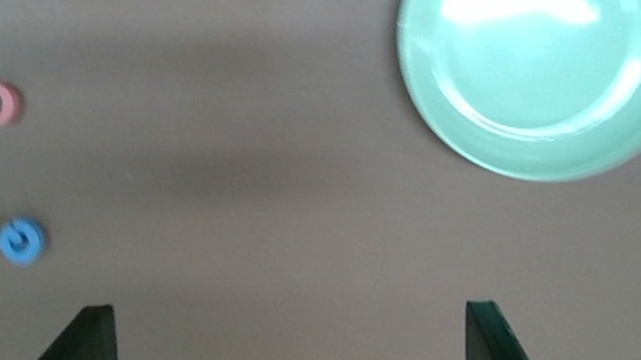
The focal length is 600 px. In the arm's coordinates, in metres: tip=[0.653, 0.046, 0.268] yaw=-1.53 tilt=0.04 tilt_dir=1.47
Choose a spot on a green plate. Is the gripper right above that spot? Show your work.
Green plate: at (552, 17)
Going straight down, the gripper lands at: (328, 139)
Gap right in the picture ≈ 0.157 m
Gap up in the picture ≈ 0.086 m
Picture right, in the arm's axes = (cos(yaw), sin(yaw)) = (cos(-1.53), sin(-1.53)) = (0.041, -0.999)
Picture up, in the arm's axes = (-sin(yaw), cos(yaw)) = (0.999, 0.041)
Move = gap right × picture right + gap up × picture up = 0.157 × (0.041, -0.999) + 0.086 × (0.999, 0.041) = (0.092, -0.153) m
New position = tip + move = (0.653, 0.046) + (0.092, -0.153) = (0.745, -0.107) m
Distance to move = √(0.092² + (-0.153)²) = 0.179 m
Lined up (within 0.02 m)? 0.179 ≥ 0.02, so no
